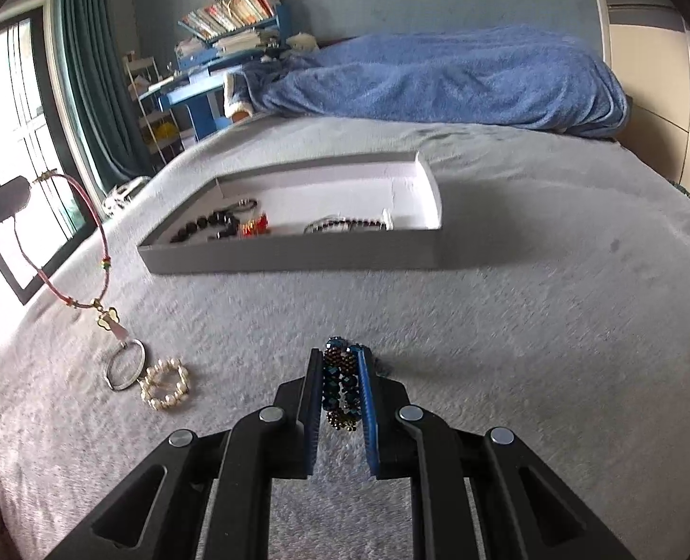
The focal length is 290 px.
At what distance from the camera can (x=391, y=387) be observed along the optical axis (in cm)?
9.3

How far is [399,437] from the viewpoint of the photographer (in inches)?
2.75

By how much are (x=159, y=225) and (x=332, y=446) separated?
29.9 cm

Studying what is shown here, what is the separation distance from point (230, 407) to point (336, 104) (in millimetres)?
940

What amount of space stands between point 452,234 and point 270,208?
21.2 cm

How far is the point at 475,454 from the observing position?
62 millimetres

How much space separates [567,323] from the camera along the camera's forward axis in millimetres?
159

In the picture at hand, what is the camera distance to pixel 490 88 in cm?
66.3

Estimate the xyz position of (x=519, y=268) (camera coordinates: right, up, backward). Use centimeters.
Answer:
(14.2, 1.1, -20.8)

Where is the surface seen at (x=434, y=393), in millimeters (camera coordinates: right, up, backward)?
(48, -60, -143)

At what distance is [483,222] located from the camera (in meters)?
0.266

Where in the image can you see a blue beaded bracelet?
[342, 385]

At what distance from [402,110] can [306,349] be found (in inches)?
32.94

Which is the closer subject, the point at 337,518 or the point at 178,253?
the point at 337,518

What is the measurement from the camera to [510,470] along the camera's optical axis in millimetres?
50

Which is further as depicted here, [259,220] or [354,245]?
[259,220]

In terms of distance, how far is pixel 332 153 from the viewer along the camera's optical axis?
0.491m

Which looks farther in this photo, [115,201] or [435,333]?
[115,201]
